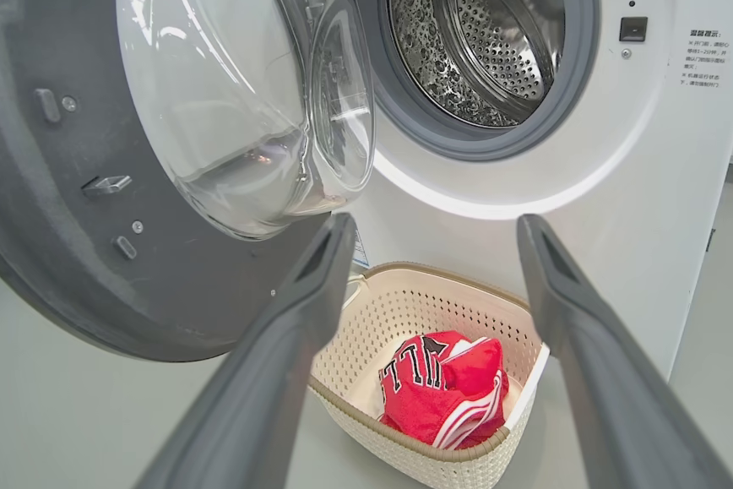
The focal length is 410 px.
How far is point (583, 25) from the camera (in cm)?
39.5
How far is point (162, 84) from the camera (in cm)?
26.0
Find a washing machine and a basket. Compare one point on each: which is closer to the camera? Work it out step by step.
Washing machine: pixel (447, 60), depth ~ 89.0 cm
Basket: pixel (414, 299), depth ~ 65.4 cm
Comparison: 65.4 < 89.0
Closer: basket
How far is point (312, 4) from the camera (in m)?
0.39
